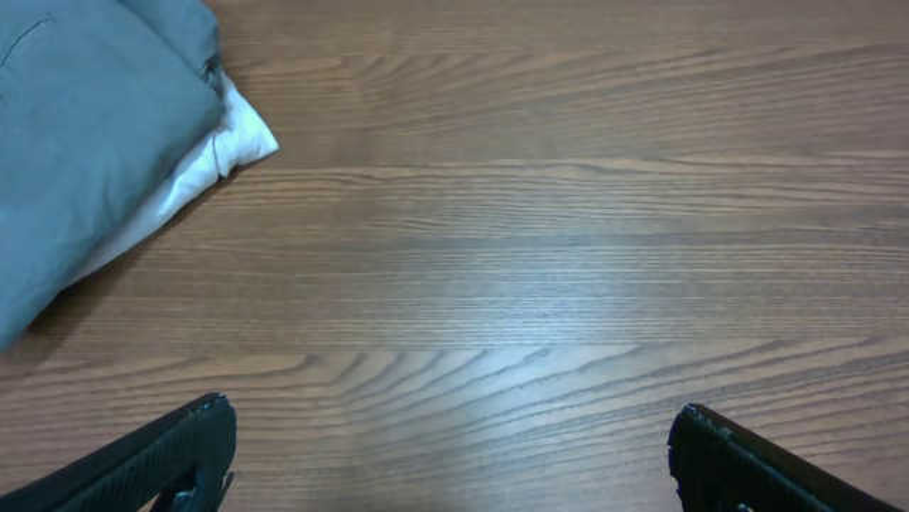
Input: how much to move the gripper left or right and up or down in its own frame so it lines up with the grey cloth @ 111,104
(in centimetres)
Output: left 24.6 / up 2.7
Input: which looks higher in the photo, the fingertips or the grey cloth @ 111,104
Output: the grey cloth @ 111,104
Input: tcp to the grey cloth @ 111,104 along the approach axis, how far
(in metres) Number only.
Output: 0.270
